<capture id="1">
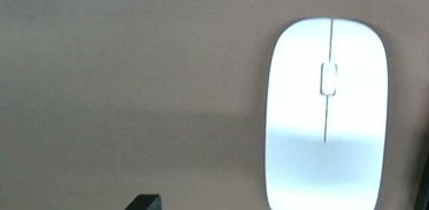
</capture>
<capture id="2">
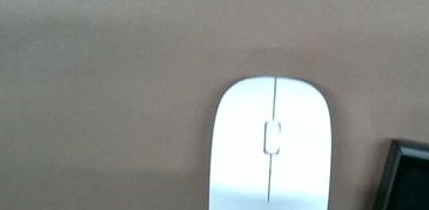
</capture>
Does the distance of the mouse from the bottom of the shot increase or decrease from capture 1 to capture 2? decrease
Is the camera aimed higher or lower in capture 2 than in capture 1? higher
